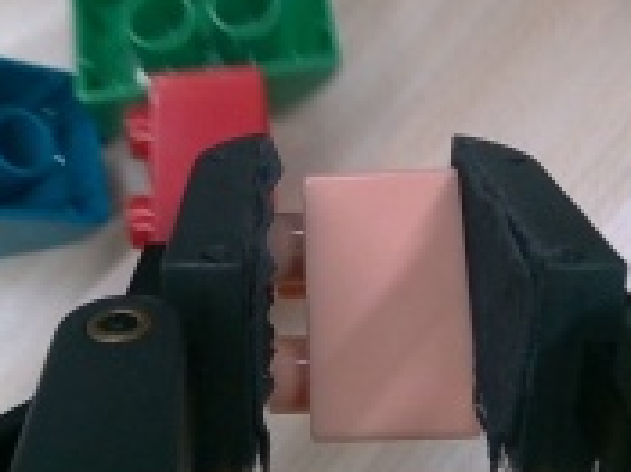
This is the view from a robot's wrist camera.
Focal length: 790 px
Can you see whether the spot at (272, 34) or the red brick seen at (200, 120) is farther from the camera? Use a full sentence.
Measured from the camera, the farther of the spot at (272, 34) and the red brick seen at (200, 120) is the spot at (272, 34).

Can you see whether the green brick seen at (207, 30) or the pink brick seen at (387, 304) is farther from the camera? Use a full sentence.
Measured from the camera, the farther of the green brick seen at (207, 30) and the pink brick seen at (387, 304) is the green brick.

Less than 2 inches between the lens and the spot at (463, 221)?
nope

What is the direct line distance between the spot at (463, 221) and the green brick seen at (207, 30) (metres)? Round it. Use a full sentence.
Measured in 3D, the distance from the spot at (463, 221) to the green brick seen at (207, 30) is 0.07 metres.

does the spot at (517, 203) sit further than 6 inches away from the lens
nope

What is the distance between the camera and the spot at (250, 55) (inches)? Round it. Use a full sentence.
The distance between the lens and the spot at (250, 55) is 6 inches.

